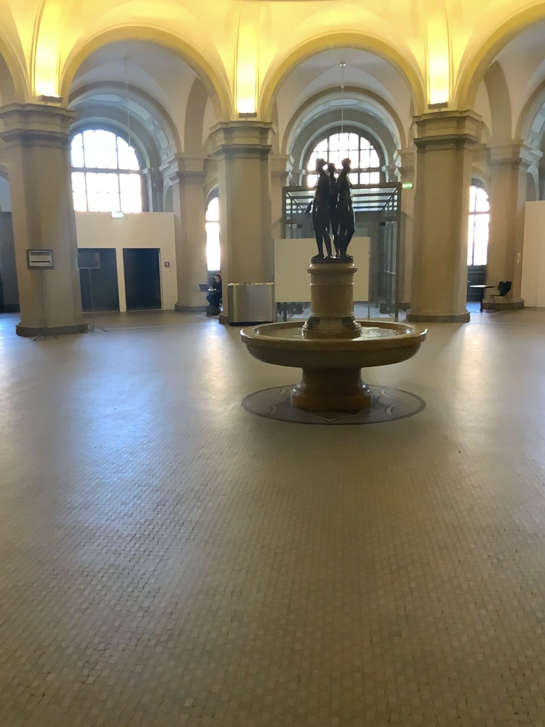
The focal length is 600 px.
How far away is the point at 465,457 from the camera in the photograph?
4645 millimetres

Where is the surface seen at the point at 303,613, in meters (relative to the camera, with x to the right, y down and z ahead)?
(0.14, 1.12, 2.62)

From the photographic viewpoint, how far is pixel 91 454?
4.80 metres

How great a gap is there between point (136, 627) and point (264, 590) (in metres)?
0.60

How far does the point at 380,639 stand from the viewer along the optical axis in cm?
244

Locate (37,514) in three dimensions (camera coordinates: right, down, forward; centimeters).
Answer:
(-144, 97, 371)

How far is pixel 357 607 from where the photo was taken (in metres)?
2.65

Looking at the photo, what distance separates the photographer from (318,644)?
240cm

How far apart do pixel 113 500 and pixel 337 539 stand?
1514mm

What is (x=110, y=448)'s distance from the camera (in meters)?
4.94

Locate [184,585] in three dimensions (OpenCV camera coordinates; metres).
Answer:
(-0.41, 1.09, 2.87)

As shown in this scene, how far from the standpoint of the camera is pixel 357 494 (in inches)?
156

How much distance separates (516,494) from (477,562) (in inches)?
41.8

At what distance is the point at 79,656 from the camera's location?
236 centimetres

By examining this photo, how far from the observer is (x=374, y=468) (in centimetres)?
443

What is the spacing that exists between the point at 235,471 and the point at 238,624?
1883 millimetres

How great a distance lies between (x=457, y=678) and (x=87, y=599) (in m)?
1.62
